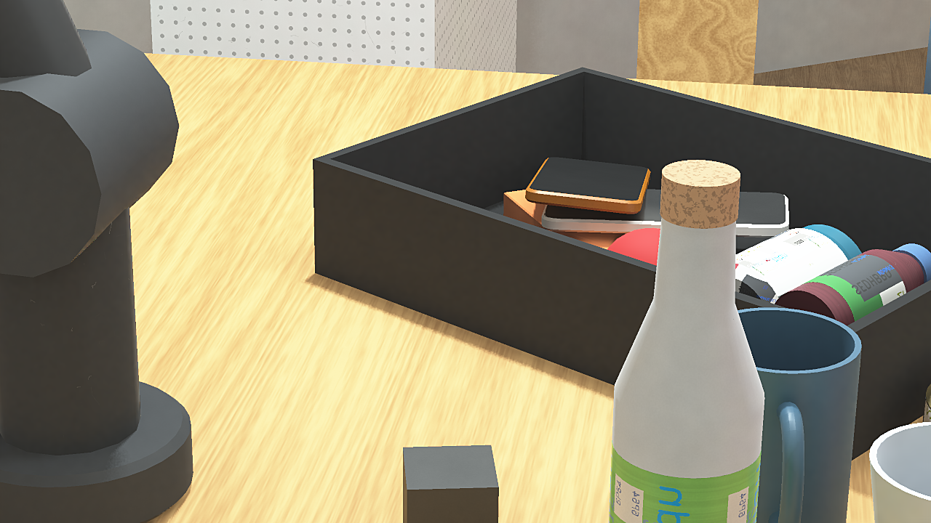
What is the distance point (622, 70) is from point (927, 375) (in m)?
3.403

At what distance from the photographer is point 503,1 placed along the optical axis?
3.002 m

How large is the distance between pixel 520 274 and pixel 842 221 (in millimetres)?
260

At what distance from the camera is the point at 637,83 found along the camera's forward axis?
4.695 feet

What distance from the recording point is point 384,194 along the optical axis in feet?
4.106

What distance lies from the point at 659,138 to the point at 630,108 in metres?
0.030

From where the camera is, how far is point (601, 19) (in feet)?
14.536

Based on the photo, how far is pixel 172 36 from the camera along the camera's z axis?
2.430 meters

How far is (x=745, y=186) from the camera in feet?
4.560

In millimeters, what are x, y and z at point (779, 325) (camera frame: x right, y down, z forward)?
(151, 31, 1021)

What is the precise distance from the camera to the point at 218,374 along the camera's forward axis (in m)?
1.178

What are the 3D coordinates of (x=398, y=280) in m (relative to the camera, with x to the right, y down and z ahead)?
(-0.040, 0.011, 1.264)

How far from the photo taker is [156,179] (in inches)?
40.38

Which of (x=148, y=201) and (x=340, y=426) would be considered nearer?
(x=340, y=426)

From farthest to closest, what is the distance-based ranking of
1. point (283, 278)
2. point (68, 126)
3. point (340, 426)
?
1. point (283, 278)
2. point (340, 426)
3. point (68, 126)

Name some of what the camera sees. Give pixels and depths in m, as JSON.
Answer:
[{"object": "bottle", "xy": [689, 370], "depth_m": 0.819}]

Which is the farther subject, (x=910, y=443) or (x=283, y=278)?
(x=283, y=278)

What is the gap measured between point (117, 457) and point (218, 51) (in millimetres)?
1462
